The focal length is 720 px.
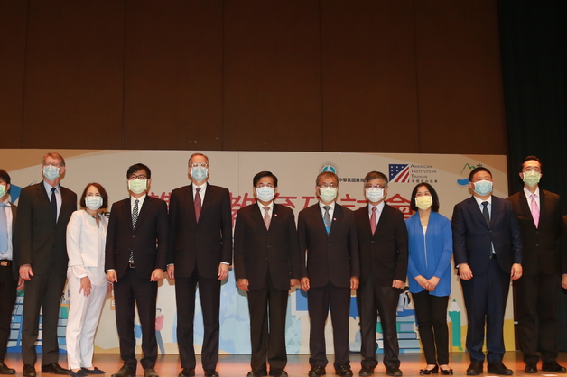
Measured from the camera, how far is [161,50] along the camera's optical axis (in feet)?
25.9

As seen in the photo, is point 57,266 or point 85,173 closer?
point 57,266

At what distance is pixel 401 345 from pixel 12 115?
4788mm

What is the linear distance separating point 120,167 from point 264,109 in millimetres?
1709

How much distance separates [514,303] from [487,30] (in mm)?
3143

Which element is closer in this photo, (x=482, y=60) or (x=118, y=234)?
(x=118, y=234)

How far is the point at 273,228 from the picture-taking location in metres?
4.90

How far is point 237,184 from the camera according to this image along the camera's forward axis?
745cm

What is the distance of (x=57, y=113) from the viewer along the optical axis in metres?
7.69

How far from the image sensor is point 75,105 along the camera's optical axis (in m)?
7.72

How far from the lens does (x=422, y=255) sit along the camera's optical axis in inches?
203

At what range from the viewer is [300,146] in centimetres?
793

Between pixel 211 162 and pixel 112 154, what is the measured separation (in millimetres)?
1043

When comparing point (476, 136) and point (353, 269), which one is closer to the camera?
point (353, 269)

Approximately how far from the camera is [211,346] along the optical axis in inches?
187

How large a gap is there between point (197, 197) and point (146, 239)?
445 mm

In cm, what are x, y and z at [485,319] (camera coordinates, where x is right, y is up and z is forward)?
(140, -91, 508)

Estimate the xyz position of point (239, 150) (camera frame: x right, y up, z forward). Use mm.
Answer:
(-480, 418, 7811)

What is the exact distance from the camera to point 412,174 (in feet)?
25.4

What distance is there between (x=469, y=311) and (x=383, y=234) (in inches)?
31.3

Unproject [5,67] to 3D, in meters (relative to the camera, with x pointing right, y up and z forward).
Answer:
(-3.05, 1.33, 7.72)
